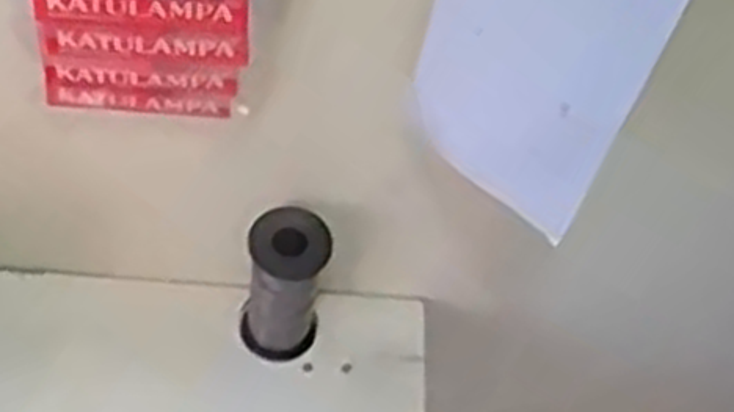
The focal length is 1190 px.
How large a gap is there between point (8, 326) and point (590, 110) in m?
0.43

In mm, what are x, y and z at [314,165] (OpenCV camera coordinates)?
(-31, -24, 699)

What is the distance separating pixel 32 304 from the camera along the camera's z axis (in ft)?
2.54

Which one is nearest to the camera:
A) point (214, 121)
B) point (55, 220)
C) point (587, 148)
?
point (587, 148)

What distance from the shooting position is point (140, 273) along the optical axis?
79.2 centimetres

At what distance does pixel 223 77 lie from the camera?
23.22 inches

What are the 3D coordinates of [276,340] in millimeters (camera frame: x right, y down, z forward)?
(-59, 88, 780)

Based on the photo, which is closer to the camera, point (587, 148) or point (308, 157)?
point (587, 148)

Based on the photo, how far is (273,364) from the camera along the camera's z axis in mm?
778

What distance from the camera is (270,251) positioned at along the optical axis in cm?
70.1

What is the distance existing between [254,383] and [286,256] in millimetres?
114

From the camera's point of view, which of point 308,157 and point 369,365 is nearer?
point 308,157

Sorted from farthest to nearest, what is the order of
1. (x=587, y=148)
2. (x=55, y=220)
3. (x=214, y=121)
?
(x=55, y=220), (x=214, y=121), (x=587, y=148)

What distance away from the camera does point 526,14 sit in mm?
503

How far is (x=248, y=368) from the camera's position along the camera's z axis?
0.78 meters

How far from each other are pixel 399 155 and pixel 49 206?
9.41 inches

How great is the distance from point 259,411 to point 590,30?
376mm

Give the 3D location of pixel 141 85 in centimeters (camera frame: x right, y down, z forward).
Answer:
(-11.3, -6.1, 59.1)

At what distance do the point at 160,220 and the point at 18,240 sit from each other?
0.10m

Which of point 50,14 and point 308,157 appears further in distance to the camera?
point 308,157

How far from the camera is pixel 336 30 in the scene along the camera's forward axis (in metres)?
0.61

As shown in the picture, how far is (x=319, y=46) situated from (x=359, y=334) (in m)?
0.25

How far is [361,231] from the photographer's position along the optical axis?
29.30 inches
